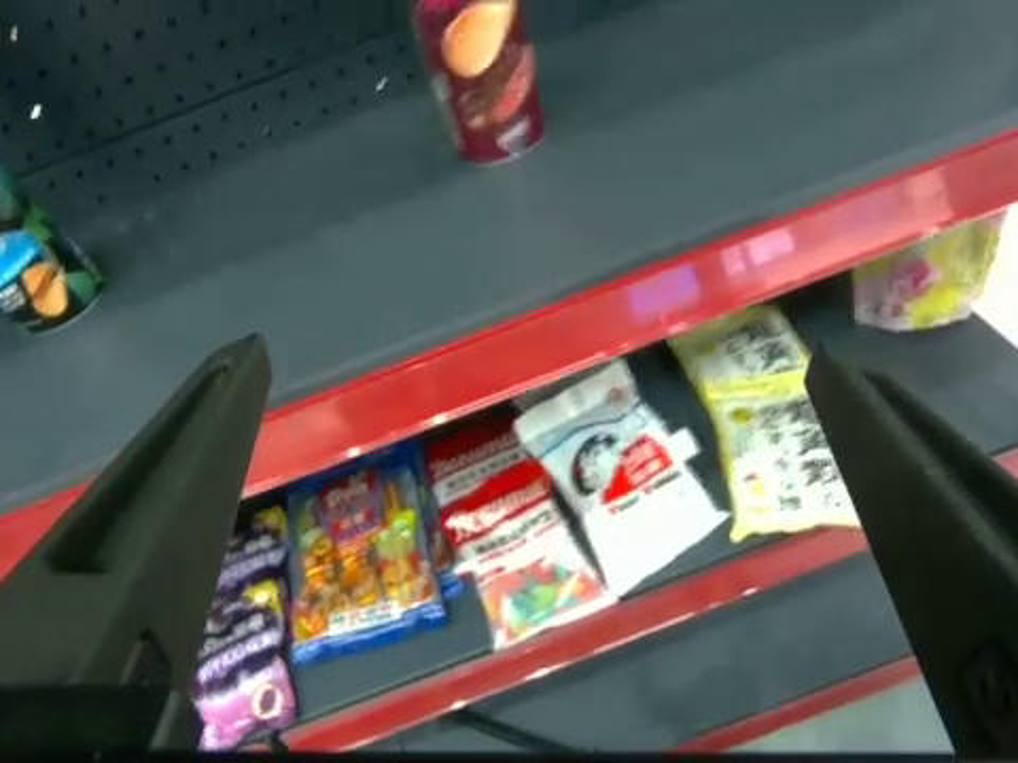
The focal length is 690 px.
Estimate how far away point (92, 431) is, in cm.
39.3
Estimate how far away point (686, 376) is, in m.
0.813
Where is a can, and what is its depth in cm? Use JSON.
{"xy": [503, 96], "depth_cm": 42.9}
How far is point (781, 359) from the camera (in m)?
0.776
